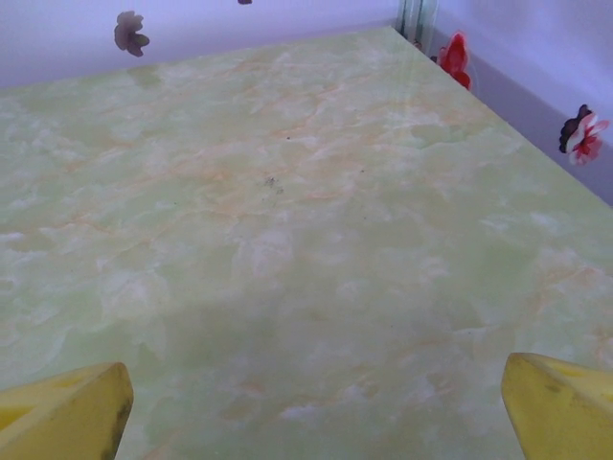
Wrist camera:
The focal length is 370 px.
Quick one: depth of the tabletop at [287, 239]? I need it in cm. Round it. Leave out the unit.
21

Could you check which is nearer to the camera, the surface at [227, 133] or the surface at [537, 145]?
surface at [227, 133]

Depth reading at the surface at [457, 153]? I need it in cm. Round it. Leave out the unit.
26

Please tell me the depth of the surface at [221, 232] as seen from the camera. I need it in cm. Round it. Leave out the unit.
22

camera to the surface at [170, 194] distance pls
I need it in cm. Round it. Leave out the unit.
24

